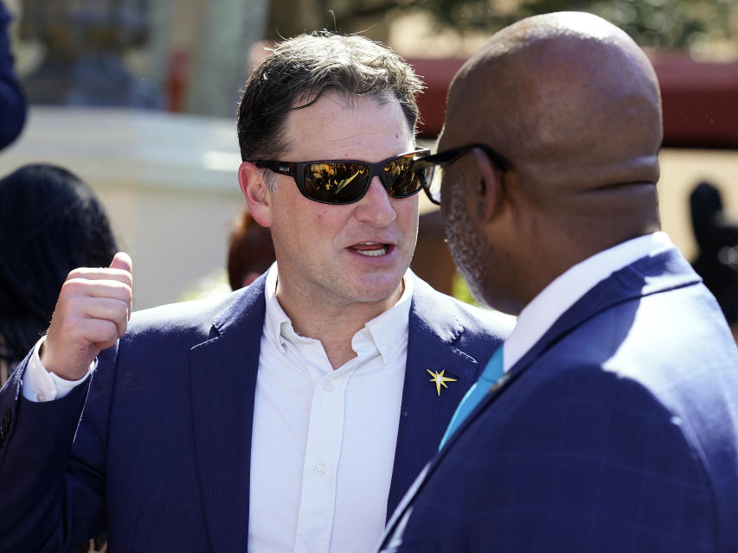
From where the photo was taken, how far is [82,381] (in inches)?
89.8

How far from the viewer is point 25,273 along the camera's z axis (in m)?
3.13

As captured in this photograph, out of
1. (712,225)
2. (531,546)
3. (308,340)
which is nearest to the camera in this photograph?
(531,546)

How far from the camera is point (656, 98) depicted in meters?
1.55

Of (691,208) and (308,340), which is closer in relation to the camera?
(308,340)

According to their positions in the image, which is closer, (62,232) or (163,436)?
(163,436)

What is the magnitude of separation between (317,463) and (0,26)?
125 inches

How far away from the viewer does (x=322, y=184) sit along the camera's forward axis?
8.81 ft

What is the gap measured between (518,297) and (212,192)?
522 cm

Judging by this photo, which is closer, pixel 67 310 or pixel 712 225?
pixel 67 310

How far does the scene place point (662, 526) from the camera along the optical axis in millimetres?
1307

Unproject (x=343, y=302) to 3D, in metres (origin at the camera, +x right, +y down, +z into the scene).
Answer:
(-0.06, 0.07, 2.60)

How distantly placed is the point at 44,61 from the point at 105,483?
5.15 metres

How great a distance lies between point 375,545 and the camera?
234 cm

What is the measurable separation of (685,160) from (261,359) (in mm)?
22452

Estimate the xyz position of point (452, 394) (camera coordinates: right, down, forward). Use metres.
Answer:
(0.20, 0.28, 2.45)

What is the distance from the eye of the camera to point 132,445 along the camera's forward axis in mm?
2420

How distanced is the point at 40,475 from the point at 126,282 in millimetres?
454

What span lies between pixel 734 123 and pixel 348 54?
768 centimetres

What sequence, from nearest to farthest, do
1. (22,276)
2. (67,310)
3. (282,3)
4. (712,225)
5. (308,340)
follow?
1. (67,310)
2. (308,340)
3. (22,276)
4. (712,225)
5. (282,3)

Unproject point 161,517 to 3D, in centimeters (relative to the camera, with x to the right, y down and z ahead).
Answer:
(-47, 54, 235)

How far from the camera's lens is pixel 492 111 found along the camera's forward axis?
155 cm

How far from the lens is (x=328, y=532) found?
2.30m
